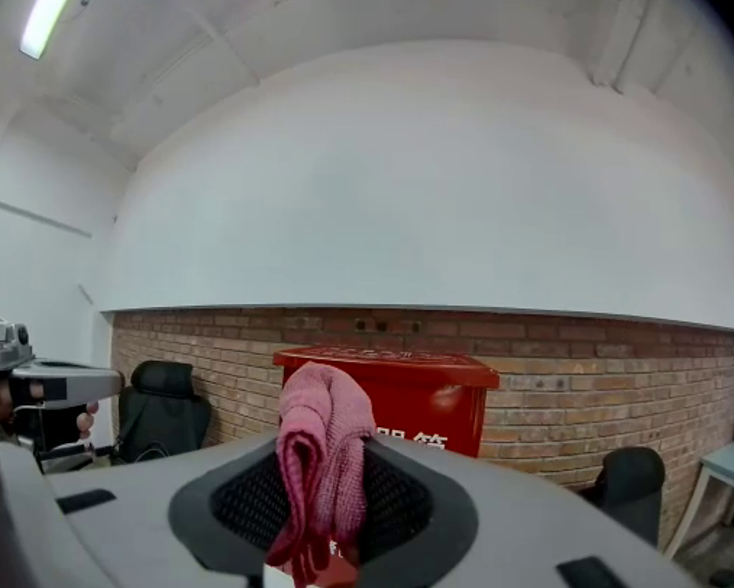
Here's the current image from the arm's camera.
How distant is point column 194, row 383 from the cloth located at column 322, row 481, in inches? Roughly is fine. My estimate is 48 inches.
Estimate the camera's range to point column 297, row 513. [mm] Roughly 65 millimeters.
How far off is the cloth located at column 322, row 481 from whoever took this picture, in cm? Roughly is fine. Roughly 7 centimeters from the viewpoint.
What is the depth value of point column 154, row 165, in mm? I'd estimate 1264 millimeters.
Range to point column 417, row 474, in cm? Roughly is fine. Looks like 6 centimeters.
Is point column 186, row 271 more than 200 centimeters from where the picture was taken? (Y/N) N.
